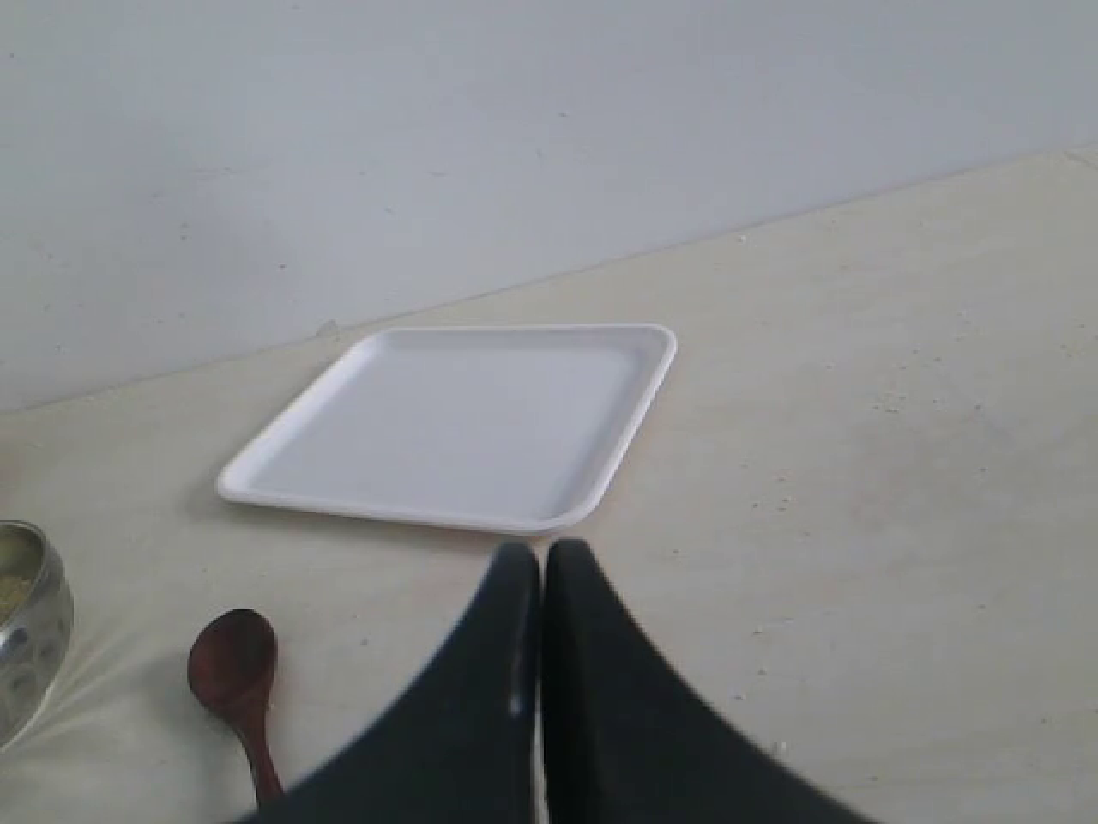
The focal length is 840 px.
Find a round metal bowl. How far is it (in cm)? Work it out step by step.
Position in the image: (36, 630)
Edges: (36, 527), (36, 708)
Size in pixels = 708 - 527 = 181 px
True size ≈ 8.6 cm
Distance from the camera = focal length · true size / size in pixels = 840 · 8.6 / 181 = 39.9 cm
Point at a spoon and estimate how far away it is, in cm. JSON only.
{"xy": [234, 653], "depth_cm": 39.3}
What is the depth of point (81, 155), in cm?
62.9
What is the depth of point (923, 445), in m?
0.414
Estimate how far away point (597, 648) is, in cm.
8.7
